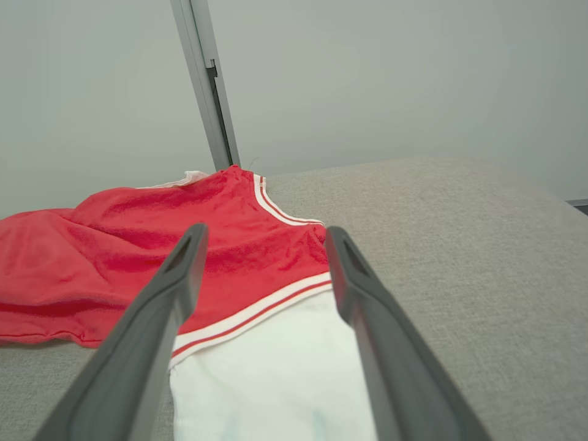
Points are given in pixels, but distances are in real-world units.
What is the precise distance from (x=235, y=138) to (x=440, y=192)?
18.92 inches

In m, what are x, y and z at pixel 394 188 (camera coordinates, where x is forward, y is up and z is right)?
(0.375, 0.040, 0.121)

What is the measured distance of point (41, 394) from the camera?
0.187 m

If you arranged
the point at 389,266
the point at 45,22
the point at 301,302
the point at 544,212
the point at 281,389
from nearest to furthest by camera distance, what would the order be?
the point at 281,389, the point at 301,302, the point at 389,266, the point at 544,212, the point at 45,22

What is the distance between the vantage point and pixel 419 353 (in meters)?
0.066

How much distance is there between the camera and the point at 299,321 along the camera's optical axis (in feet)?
0.713

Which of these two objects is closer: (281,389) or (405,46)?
(281,389)

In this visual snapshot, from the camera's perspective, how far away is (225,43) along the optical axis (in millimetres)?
580

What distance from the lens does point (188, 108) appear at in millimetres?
648

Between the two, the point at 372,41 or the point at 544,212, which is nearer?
the point at 544,212

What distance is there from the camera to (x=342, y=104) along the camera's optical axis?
661 mm

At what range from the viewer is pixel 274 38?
1.906 ft

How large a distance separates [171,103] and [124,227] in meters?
0.431

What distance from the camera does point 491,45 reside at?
606 mm

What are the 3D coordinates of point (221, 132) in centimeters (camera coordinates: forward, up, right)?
(69.3, 20.8, -17.2)

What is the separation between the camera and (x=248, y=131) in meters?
0.685

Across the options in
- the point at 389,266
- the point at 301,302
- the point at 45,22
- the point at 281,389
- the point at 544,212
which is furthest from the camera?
the point at 45,22

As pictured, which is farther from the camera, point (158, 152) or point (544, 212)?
point (158, 152)

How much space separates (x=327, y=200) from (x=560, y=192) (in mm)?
778

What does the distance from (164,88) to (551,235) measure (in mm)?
685

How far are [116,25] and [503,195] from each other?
0.713m

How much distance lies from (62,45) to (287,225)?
0.640 meters

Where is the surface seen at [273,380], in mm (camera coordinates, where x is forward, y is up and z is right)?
(185, -99, -13)
